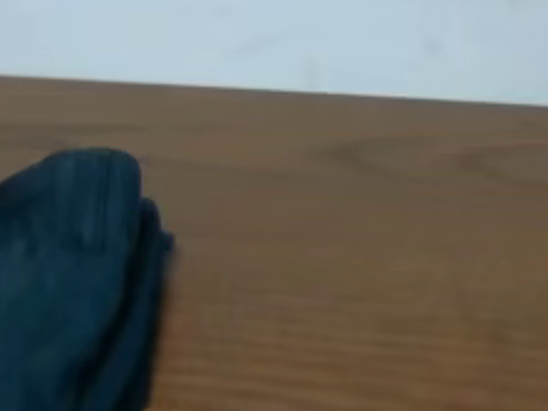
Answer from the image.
Work out how far the surface at (x=50, y=345) is from the camera's viewpoint. [cm] Answer in a sentence.
Its depth is about 30.8 cm.

Could you check which is nearer to the camera, the surface at (x=174, y=1) or the surface at (x=402, y=276)? Answer in a sentence.
That would be the surface at (x=402, y=276).

Now determine: the surface at (x=544, y=169) or the surface at (x=33, y=50), which is farther from the camera? Answer in a sentence.
The surface at (x=33, y=50) is the farther one.

I want to know how far the surface at (x=68, y=231) is from the camera. [cm] Tell me briefly.
35.4 cm or so.

Give me the range from the camera to the surface at (x=529, y=181). [cm] Answer in a sentence.
I'd say 49.6 cm.

Estimate how far the surface at (x=529, y=181) lies from the surface at (x=68, y=231) in the physical scene. [cm] Answer in a sentence.
They're about 28.6 cm apart.

